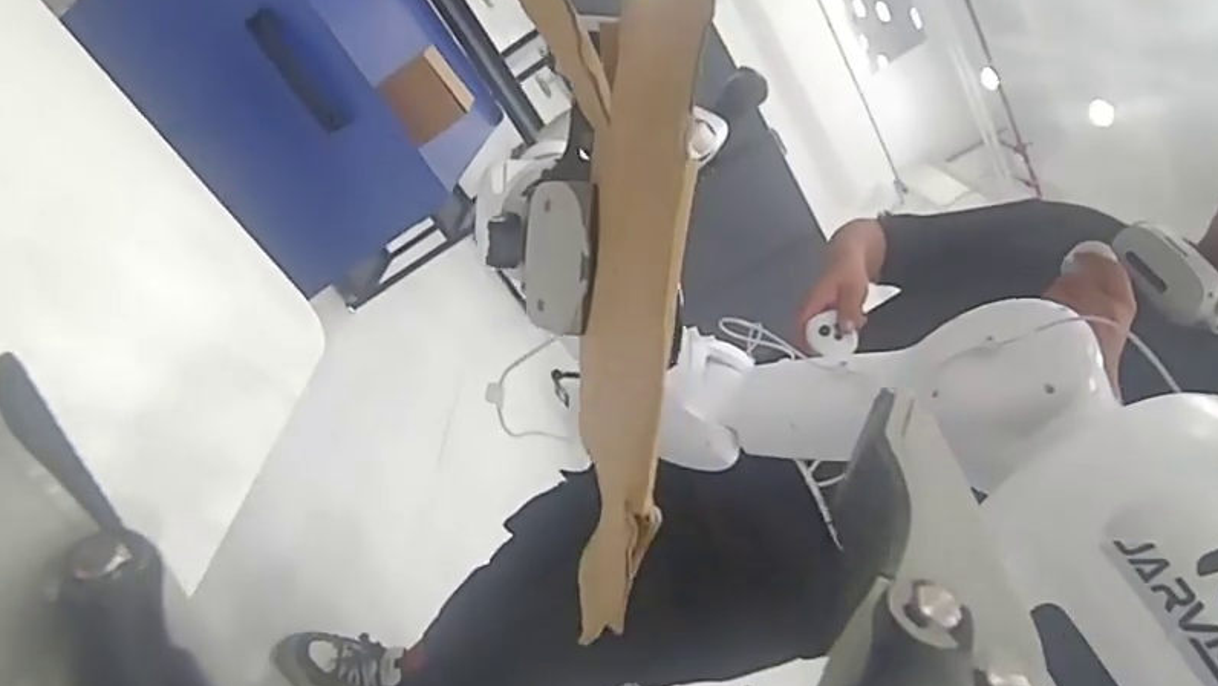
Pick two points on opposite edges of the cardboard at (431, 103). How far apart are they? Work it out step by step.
Physical size ≈ 8.5 cm
Opposite edges: (404, 66), (449, 128)
Size in the image = √((449 − 404)² + (128 − 66)²) = 77 px
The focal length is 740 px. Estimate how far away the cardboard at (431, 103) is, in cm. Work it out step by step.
Distance from the camera = focal length × physical size / size in the image = 740 × 8.5 / 77 = 81.7 cm
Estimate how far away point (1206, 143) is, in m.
4.539
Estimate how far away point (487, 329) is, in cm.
311.9
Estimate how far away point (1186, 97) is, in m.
4.507
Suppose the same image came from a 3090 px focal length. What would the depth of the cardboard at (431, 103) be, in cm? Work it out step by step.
Distance from the camera = focal length × physical size / size in the image = 3090 × 8.5 / 77 = 341.1 cm
